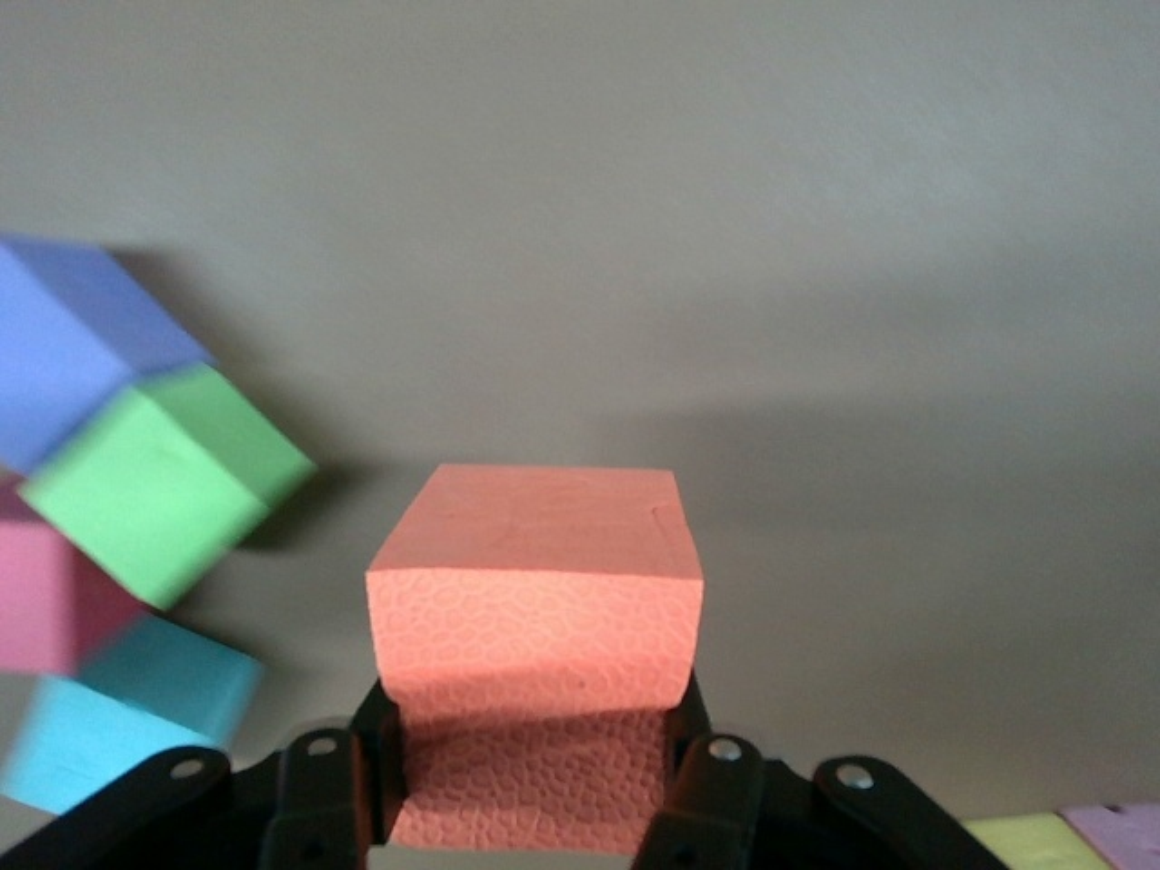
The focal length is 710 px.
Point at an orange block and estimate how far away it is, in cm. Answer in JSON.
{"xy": [533, 593], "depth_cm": 12.3}
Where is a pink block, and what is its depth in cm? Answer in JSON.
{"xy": [62, 606], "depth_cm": 26.2}
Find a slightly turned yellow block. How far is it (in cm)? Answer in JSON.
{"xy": [1041, 841], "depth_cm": 36.2}
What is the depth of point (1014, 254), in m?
0.312
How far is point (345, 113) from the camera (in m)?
0.283
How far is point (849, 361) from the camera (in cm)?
31.9
